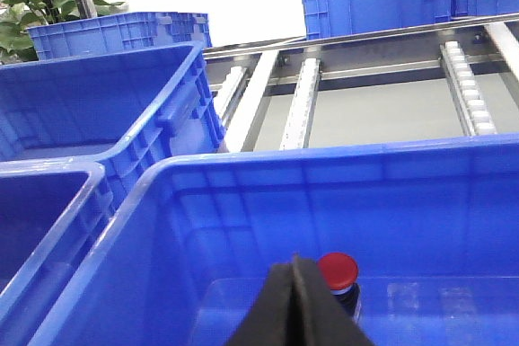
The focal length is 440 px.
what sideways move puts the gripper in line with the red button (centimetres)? Should be 4.2 centimetres right.
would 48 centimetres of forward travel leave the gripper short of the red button No.
